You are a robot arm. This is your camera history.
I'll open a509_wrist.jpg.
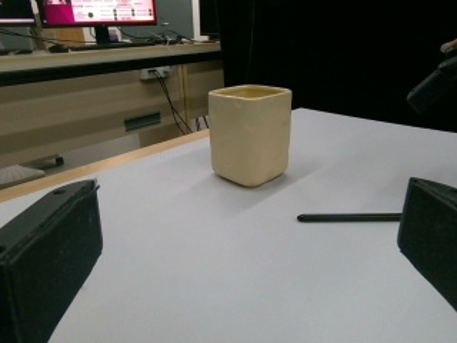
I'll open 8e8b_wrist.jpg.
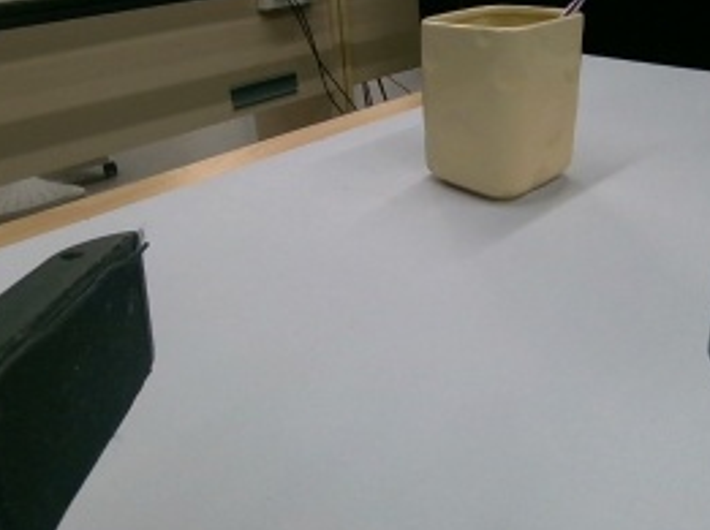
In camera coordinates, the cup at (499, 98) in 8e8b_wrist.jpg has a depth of 34.4 centimeters.
